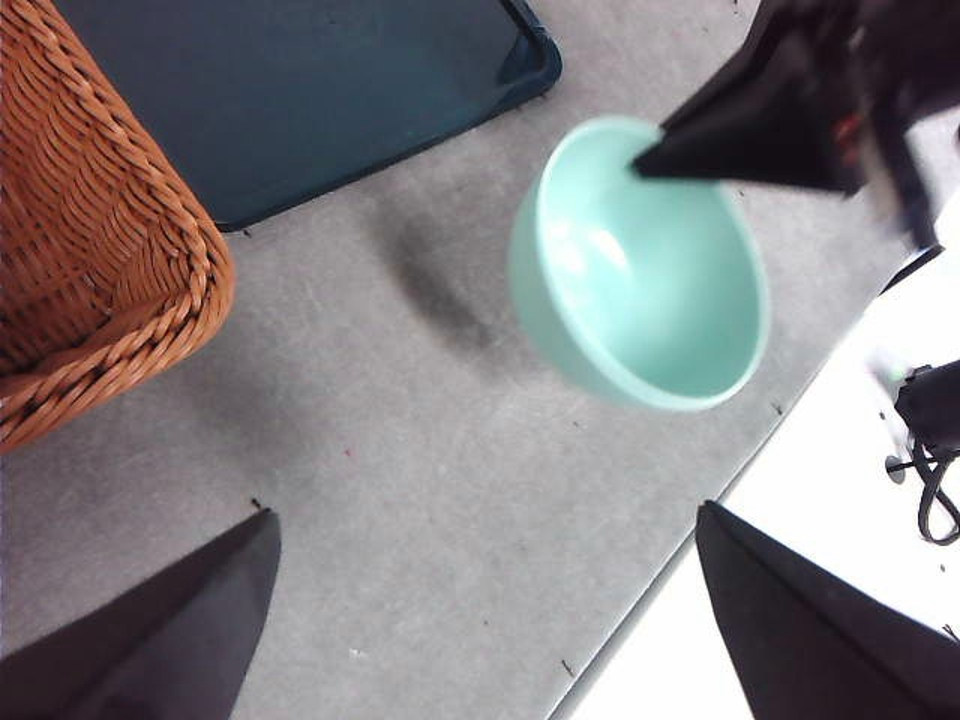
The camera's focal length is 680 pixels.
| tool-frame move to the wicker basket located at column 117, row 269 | 14.1 cm left; 1.3 cm up; 14.8 cm forward |
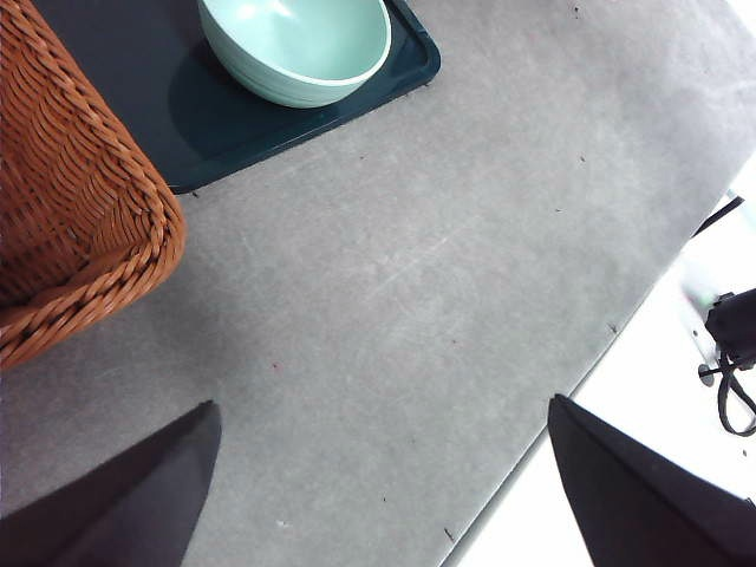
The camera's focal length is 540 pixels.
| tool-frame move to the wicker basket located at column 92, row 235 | 14.4 cm left; 0.1 cm up; 14.8 cm forward |
